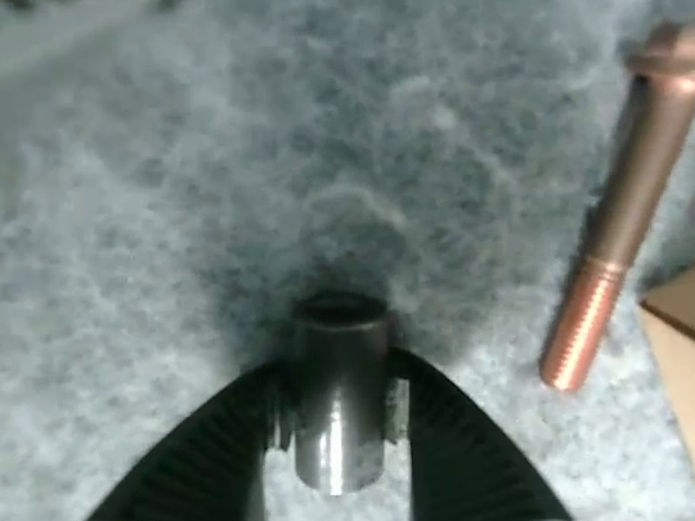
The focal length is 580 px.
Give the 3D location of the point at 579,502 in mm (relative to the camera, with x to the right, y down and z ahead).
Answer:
(61, 64, 152)

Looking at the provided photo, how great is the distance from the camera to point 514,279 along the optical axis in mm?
131

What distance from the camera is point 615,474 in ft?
0.491

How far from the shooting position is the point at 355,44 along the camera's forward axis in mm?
114

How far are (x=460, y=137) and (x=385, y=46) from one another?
24mm

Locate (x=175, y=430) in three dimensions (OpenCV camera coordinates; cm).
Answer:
(-2.8, 2.8, 9.7)

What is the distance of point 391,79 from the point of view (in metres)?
0.116

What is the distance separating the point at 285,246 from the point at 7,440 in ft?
0.246

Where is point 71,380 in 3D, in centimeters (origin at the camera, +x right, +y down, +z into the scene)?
(-5.9, 2.6, 12.9)

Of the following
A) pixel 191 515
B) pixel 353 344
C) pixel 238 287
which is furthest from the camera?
pixel 238 287

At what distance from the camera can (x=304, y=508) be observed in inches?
5.82

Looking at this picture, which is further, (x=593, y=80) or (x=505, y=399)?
(x=505, y=399)

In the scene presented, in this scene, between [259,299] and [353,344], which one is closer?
[353,344]

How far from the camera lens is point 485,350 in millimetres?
136

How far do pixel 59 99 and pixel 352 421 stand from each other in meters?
0.082

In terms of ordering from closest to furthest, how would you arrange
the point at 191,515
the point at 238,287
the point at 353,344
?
1. the point at 191,515
2. the point at 353,344
3. the point at 238,287

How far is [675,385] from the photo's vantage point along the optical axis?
0.133m

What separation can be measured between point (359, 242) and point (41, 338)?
70 mm

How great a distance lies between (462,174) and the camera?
12.3cm

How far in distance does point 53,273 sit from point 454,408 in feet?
0.278

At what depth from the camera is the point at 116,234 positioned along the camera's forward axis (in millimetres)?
121

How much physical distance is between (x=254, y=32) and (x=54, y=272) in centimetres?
6.3
